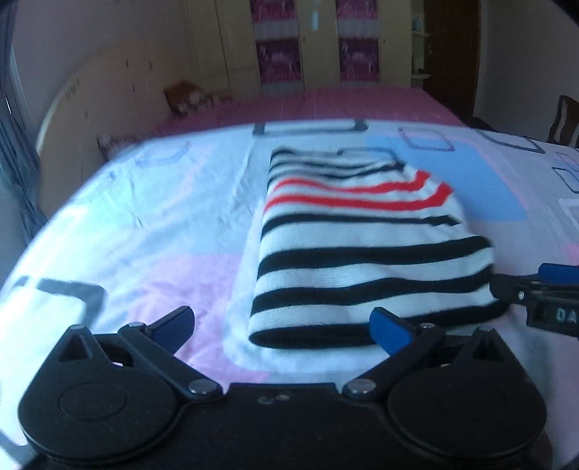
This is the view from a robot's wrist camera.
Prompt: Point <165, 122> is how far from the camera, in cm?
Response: 151.4

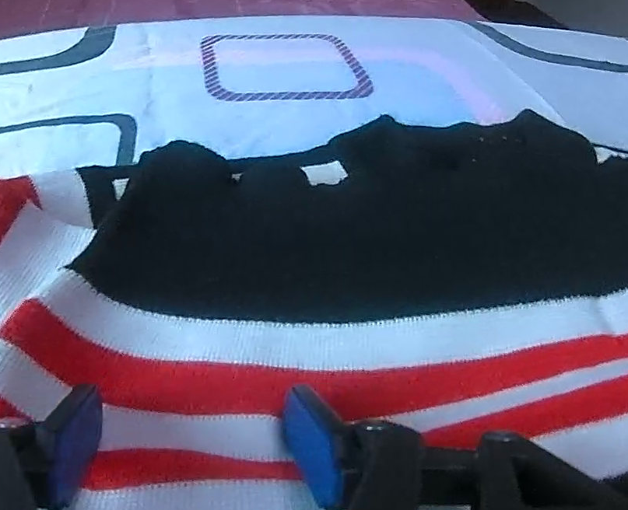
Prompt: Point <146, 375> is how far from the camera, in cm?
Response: 15.9

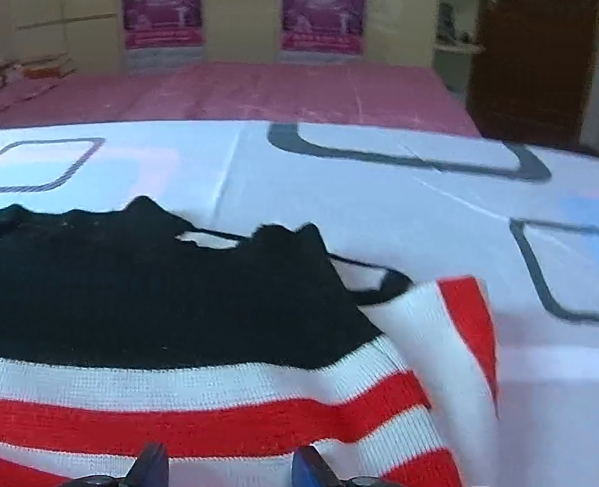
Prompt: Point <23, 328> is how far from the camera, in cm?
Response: 19.8

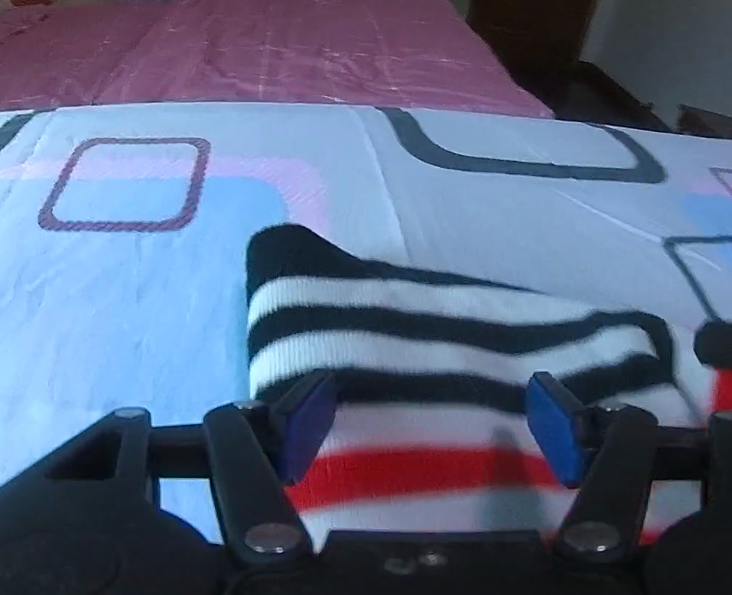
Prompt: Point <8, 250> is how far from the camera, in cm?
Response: 26.8

